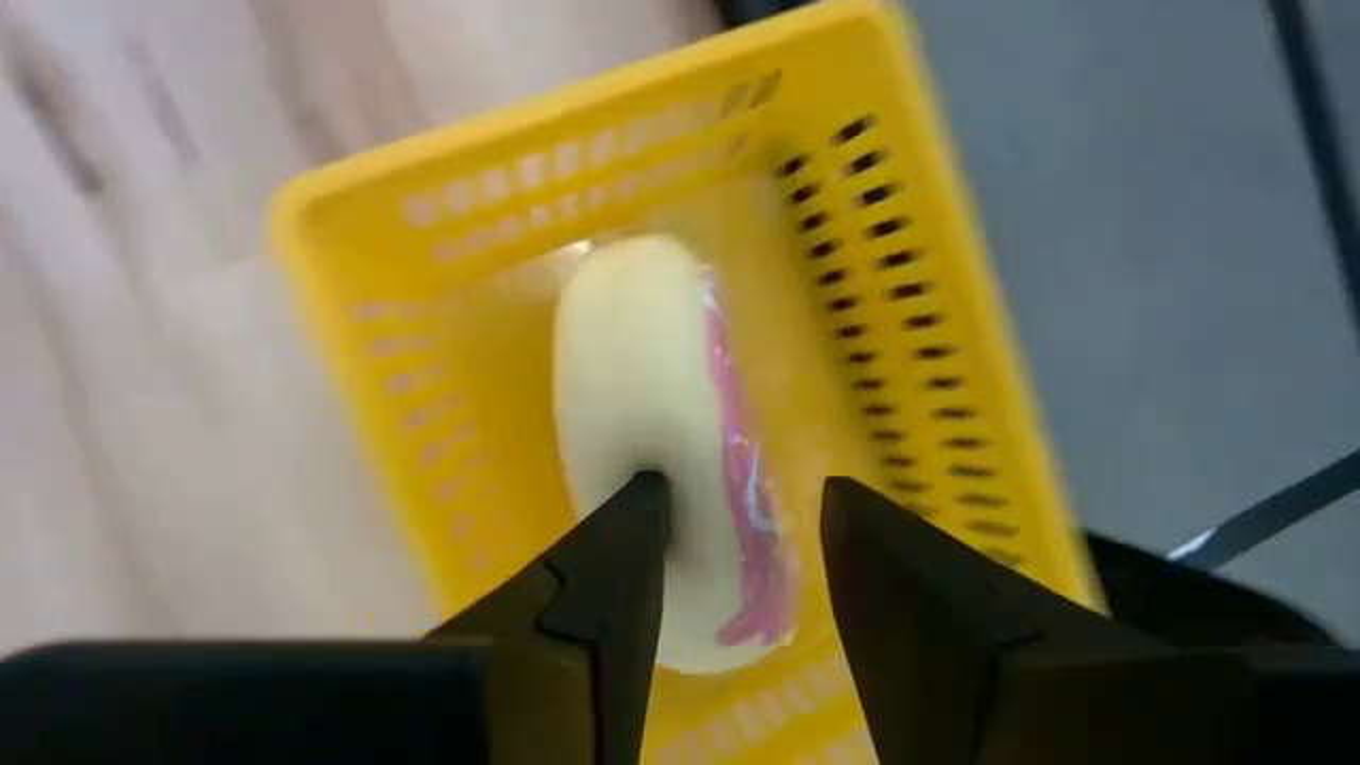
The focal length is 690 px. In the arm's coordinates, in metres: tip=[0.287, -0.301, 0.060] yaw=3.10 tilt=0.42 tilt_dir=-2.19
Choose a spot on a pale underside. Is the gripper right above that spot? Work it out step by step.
Pale underside: at (636, 434)
Where the gripper would land: (744, 503)
Gap right in the picture ~ -0.016 m
Gap up in the picture ~ 0.011 m
Picture right, in the arm's axes = (cos(yaw), sin(yaw)) = (cos(3.10), sin(3.10)) = (-0.999, 0.042)
Picture up, in the arm's axes = (-sin(yaw), cos(yaw)) = (-0.042, -0.999)
Move = gap right * picture right + gap up * picture up = -0.016 * (-0.999, 0.042) + 0.011 * (-0.042, -0.999) = (0.016, -0.012) m
New position = tip + move = (0.287, -0.301) + (0.016, -0.012) = (0.303, -0.313) m
Length of the move = sqrt(0.016**2 + (-0.012)**2) = 0.02000 m
Lined up (within 0.02 m)? 0.02000 >= 0.02, so no
